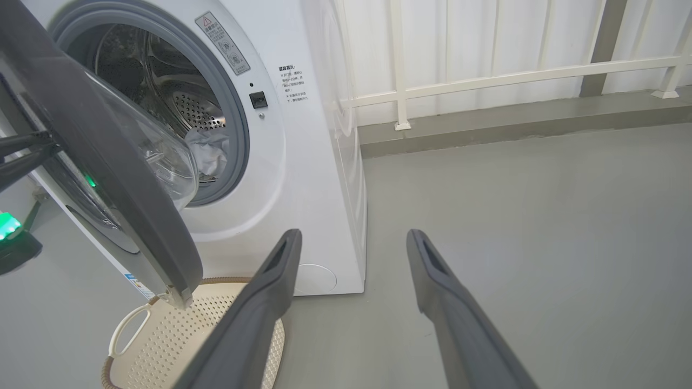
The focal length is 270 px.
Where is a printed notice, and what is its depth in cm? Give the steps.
Pixel: (292, 74)
Endpoints: (289, 65), (296, 101)
Size in the image = √((296 - 289)² + (101 - 65)²) = 37 px
True size ≈ 4.4 cm
Distance = focal length · true size / size in the image = 270 · 4.4 / 37 = 32.1 cm
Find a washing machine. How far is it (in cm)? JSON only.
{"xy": [227, 66], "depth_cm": 35.0}
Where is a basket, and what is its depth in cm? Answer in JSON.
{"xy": [147, 366], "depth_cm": 47.7}
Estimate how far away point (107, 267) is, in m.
0.85
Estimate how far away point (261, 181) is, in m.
0.45
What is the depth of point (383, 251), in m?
0.68
